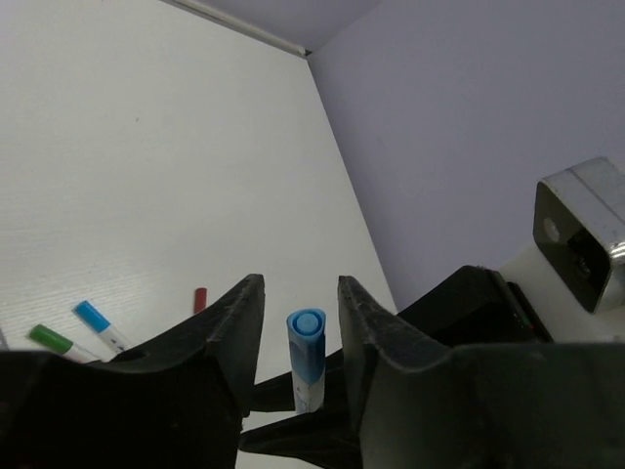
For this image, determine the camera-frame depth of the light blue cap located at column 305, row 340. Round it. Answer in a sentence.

From where the picture was taken, the light blue cap located at column 305, row 340 is about 12 centimeters away.

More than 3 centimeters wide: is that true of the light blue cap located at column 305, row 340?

No

